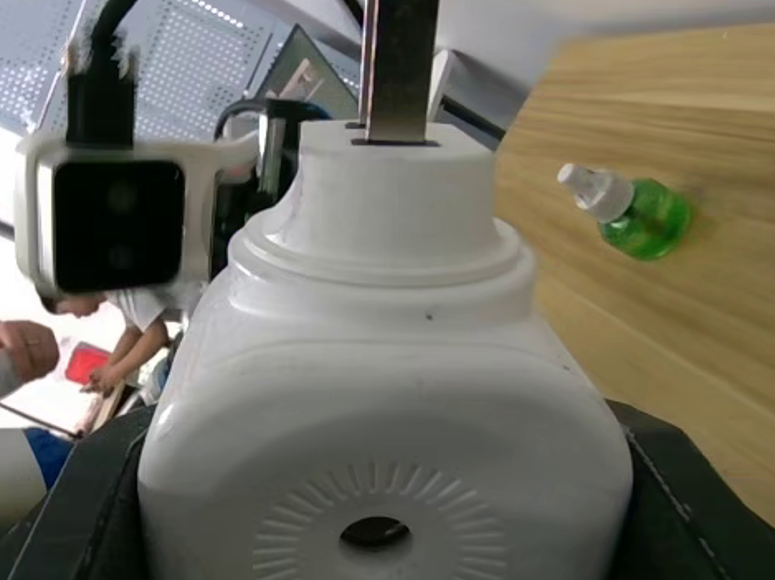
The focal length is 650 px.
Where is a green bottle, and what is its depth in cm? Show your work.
Pixel: (641, 215)
Opposite edges: (559, 172), (680, 239)
Size in the image = sqrt((680 - 559)**2 + (239 - 172)**2) = 138 px
Physical size ~ 8.1 cm
Depth = focal length * physical size / size in the image = 650 * 8.1 / 138 = 38.2 cm
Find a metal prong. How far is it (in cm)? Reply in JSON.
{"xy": [402, 19], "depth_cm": 7.0}
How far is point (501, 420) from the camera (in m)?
0.067
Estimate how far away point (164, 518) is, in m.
0.070
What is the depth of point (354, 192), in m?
0.068
